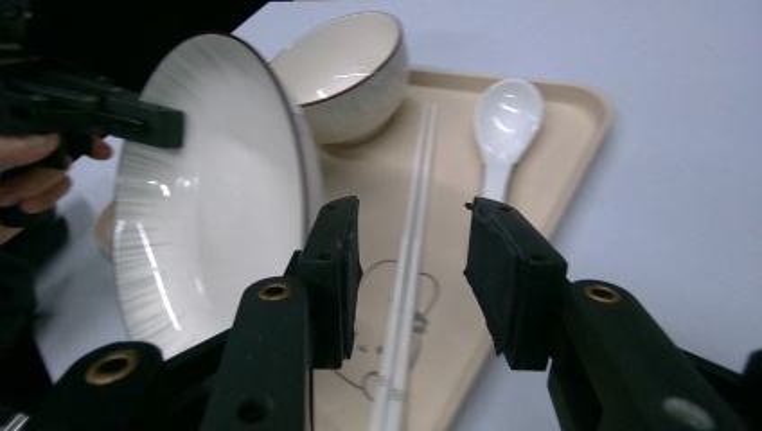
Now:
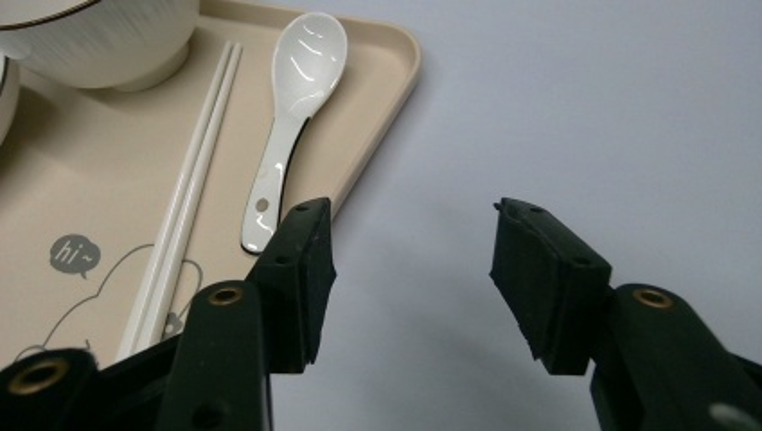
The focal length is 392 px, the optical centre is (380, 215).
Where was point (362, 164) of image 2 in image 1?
[570, 200]
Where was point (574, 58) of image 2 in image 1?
out of view
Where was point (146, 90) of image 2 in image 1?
[363, 143]
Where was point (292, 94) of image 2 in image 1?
[496, 144]
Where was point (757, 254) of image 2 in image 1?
out of view
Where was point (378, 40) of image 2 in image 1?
[564, 97]
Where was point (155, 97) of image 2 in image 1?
[371, 148]
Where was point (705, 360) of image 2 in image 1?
on the gripper
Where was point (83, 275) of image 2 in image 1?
hidden
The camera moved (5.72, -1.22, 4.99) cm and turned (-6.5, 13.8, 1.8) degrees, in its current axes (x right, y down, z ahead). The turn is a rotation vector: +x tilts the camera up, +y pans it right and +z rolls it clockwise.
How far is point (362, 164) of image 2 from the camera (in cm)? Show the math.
Match in image 1: (570, 200)
Lens distortion: small
Corrected for the turn = (570, 200) rotated by (6.5, -13.8, -1.8) degrees = (464, 154)
Shift in x = 464 - 362 = 102 px
Pixels from centre = 464 - 380 = 84 px
Depth = (focal length * move right - pixels from centre * move ahead) / shift = (392 * 5.72 - 84 * 4.99) / 102 = (2242.24 - 419.16) / 102 = 1823.08 / 102 = 17.9 cm
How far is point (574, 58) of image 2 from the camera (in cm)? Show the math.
Match in image 1: out of view, so can't triangulate
Depth by eye: about 19.9 cm
